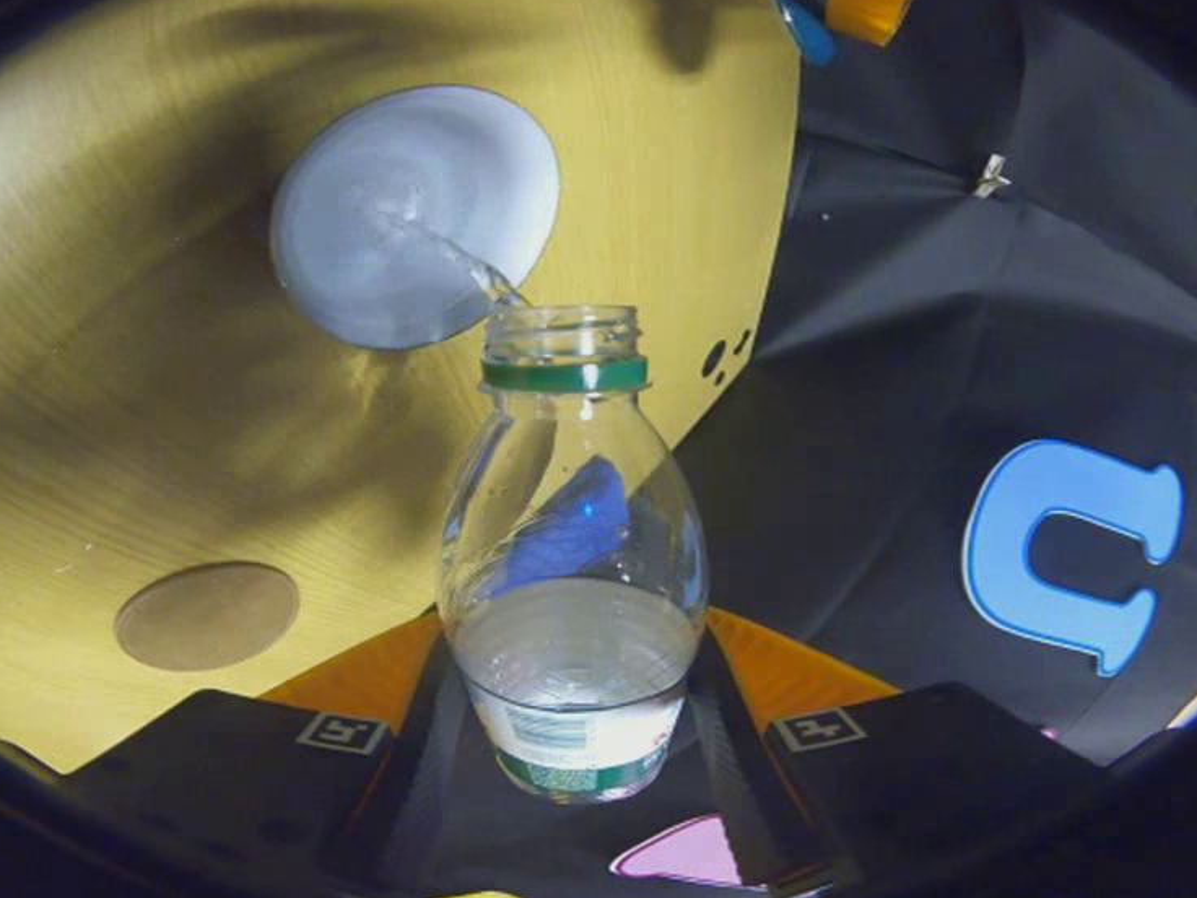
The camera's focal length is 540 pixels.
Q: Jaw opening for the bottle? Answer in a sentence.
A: It's about 5.5 centimeters across.
